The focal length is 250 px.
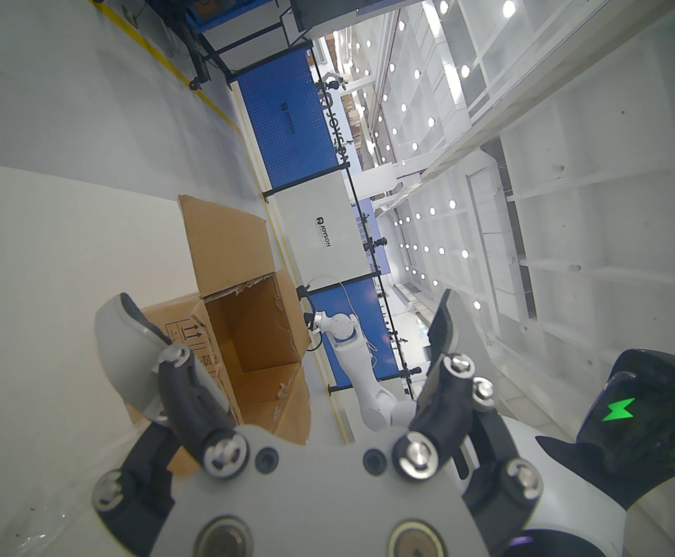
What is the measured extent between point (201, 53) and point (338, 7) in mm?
1382

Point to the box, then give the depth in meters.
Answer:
(236, 327), 0.612 meters

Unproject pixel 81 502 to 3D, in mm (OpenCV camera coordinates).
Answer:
(-260, 237, 236)

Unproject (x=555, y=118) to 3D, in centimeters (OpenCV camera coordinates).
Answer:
(347.9, -244.9, 346.0)

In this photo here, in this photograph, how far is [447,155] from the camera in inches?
193.22

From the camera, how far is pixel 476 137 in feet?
14.420

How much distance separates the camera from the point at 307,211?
10.483ft

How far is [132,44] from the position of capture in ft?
4.739

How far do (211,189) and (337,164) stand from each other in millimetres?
1650

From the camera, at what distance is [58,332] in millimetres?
271

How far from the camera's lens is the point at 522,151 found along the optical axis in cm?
410.8

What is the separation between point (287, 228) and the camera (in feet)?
10.744

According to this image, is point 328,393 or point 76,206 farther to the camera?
point 328,393

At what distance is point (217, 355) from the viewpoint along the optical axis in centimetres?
30.4

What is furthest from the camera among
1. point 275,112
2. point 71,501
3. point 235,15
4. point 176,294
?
point 275,112

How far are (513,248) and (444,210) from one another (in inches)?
77.83

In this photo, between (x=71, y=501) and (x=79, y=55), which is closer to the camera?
(x=71, y=501)

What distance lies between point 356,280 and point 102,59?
2.896 m
